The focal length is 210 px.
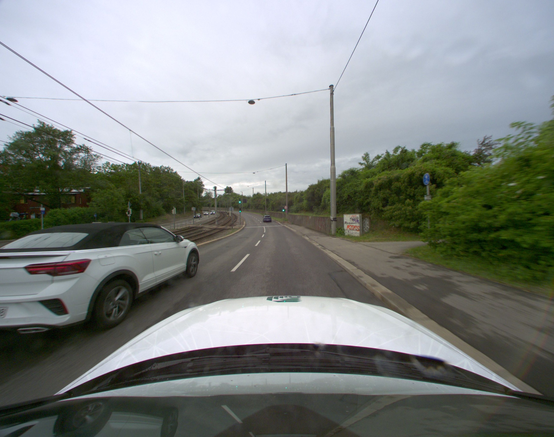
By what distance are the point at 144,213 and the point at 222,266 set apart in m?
43.5

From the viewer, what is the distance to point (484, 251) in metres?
5.10

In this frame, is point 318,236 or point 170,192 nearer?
point 318,236

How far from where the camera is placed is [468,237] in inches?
227

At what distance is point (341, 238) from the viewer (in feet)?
42.1

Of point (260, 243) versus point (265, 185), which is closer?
point (260, 243)

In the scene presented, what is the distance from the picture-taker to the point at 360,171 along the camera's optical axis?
19106 mm

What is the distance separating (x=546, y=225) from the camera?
3.81m

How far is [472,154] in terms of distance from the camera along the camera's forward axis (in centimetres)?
1390

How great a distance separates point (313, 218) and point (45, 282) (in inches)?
845

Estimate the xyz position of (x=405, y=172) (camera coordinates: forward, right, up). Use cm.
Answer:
(1179, 708, 253)

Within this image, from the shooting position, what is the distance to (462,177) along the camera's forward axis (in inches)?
223

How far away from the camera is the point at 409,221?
12244 millimetres

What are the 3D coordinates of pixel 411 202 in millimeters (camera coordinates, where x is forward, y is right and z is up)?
(11853, 7462, 831)

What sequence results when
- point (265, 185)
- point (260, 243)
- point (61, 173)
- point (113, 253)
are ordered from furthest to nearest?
point (265, 185) > point (61, 173) > point (260, 243) > point (113, 253)

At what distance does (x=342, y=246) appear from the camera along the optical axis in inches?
371

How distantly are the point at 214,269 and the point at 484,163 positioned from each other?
8.65 metres

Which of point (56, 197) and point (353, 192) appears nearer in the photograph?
point (353, 192)

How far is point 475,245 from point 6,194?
5660 cm

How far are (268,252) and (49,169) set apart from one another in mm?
52095

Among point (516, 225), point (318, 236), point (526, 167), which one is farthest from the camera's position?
point (318, 236)

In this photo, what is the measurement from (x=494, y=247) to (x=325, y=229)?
40.7ft

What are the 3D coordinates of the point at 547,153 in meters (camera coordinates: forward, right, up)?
(4.06, 5.23, 1.24)
